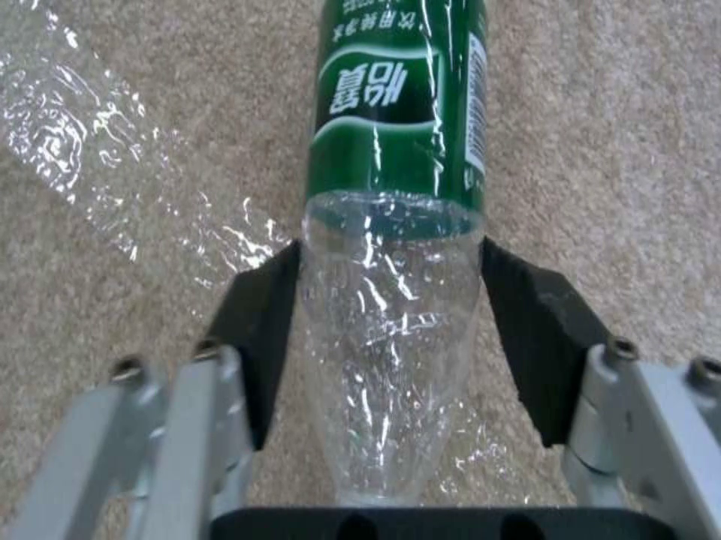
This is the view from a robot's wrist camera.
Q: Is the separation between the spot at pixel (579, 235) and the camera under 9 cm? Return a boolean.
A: false
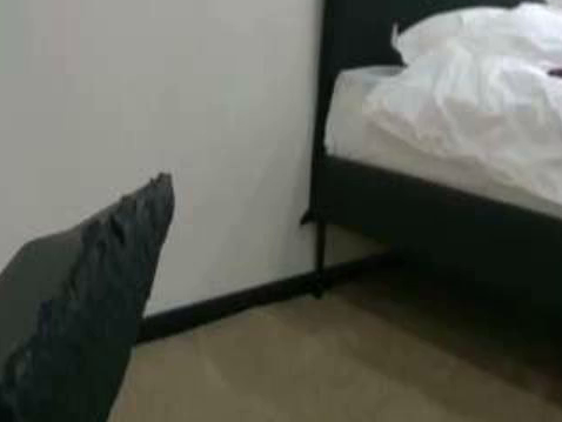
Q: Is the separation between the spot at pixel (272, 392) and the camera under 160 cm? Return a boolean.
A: true
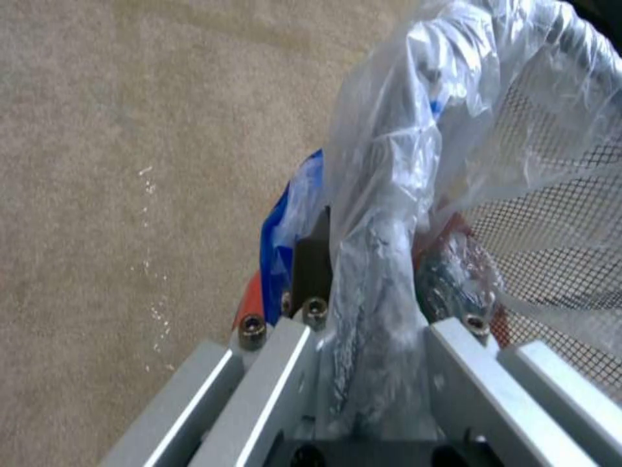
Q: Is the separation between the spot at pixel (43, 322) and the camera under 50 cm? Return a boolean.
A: true
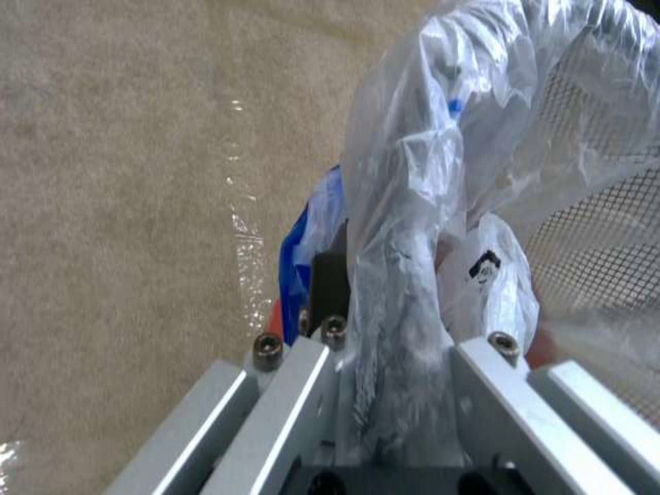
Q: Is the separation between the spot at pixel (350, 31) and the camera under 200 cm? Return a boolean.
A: true
